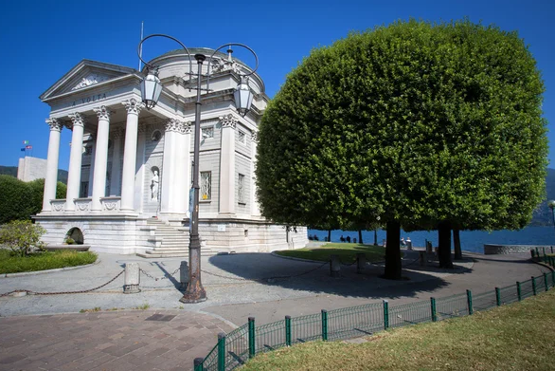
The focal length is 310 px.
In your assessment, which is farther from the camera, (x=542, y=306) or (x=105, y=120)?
(x=105, y=120)

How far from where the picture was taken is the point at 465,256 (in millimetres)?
28417

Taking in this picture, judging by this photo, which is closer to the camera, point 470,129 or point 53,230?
point 470,129

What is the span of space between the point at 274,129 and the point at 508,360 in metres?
10.6

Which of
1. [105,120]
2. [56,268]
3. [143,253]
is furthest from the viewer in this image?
[105,120]

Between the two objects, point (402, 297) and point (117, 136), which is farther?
point (117, 136)

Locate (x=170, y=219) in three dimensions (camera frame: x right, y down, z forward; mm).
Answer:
(-8921, 2835, 25524)

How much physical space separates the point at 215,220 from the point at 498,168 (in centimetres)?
1879

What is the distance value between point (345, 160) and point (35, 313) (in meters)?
10.3

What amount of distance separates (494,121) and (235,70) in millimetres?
24006

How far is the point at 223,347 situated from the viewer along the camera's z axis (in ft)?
14.7

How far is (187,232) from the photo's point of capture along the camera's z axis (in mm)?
23282

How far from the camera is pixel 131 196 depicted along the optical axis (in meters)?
23.0

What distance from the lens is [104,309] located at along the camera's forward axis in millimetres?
8940

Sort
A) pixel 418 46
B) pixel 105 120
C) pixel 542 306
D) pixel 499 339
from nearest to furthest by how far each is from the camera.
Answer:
pixel 499 339
pixel 542 306
pixel 418 46
pixel 105 120

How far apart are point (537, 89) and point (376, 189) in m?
8.31

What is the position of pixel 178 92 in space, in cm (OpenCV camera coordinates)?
(-910, -854, 2831)

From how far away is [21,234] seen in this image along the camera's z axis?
15.7 metres

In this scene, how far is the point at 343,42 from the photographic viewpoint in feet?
41.1

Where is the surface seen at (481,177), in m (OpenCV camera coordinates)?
(6.55, -0.24, 9.84)

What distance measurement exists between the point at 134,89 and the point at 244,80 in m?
15.6

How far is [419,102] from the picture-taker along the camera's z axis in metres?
10.2

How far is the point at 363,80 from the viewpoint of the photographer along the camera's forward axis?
10880 millimetres
